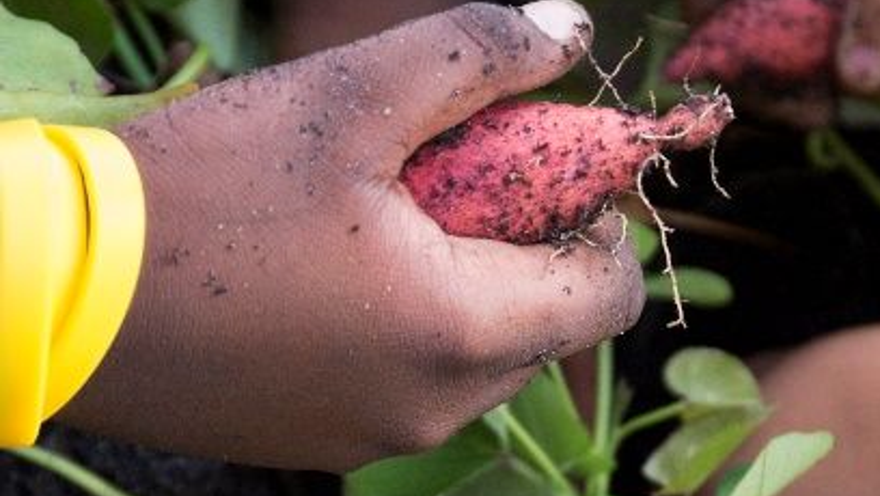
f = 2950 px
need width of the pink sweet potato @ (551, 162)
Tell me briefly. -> About 3.0 cm across.
